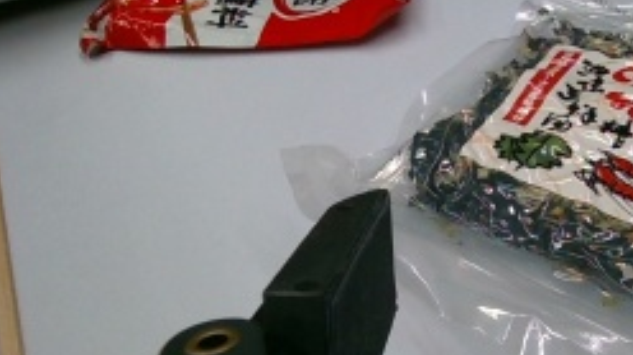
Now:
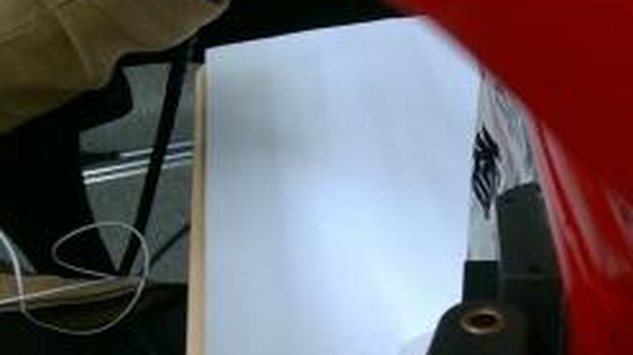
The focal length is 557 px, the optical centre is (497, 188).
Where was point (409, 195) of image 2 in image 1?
[272, 71]
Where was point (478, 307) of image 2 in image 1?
on the gripper
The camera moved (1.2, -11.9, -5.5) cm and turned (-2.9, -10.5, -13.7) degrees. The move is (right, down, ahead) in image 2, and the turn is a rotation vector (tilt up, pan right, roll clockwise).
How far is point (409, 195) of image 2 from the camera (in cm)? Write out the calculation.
Same point in image 1: (272, 71)
Lens distortion: small
With the camera's turn undone = (272, 71) rotated by (2.9, 10.5, 13.7) degrees = (416, 11)
Disparity in y = 11 - 195 = -184 px
Pixels from centre = 11 - 188 = -177 px
Depth = (focal length × move down - pixels from centre × move ahead) / disparity = (557 × (-11.9) - (-177) × (-5.5)) / (-184) = (-6628.3 - 973.5) / (-184) = -7601.8 / (-184) = 41.3 cm
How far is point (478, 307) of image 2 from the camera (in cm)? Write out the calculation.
Same point in image 1: it moves with the camera, so can't triangulate
Depth ≈ 7.4 cm
